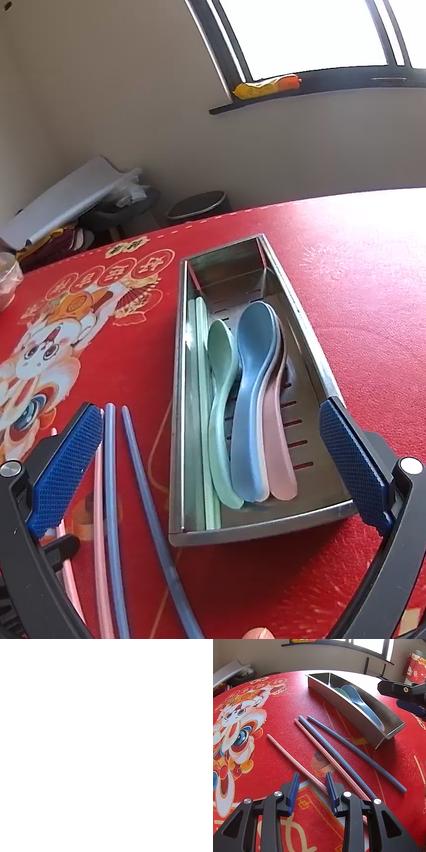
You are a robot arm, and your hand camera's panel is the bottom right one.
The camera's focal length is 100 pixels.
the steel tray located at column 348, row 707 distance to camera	0.180 m
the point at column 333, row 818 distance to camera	0.100 m
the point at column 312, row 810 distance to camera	0.105 m
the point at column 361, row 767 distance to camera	0.141 m
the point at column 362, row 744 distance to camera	0.166 m
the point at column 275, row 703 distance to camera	0.226 m
